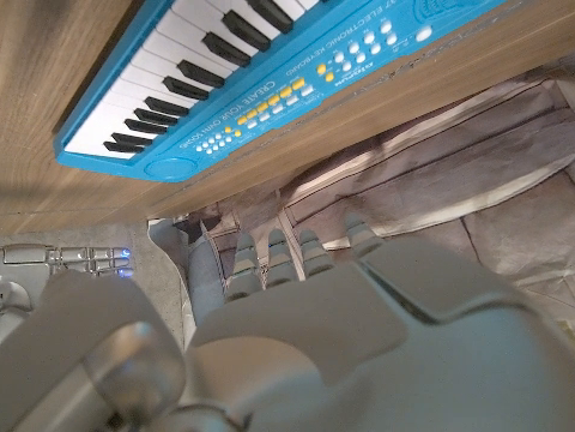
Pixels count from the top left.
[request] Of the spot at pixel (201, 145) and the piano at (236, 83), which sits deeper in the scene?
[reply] The spot at pixel (201, 145)
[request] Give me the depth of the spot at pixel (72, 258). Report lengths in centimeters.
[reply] 36.4 centimeters
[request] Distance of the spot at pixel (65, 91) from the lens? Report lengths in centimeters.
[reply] 21.5 centimeters
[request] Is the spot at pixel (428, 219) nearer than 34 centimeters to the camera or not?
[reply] No
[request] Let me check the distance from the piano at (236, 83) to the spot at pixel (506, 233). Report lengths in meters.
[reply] 0.590 meters
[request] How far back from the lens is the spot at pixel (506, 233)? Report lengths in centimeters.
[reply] 56.5 centimeters
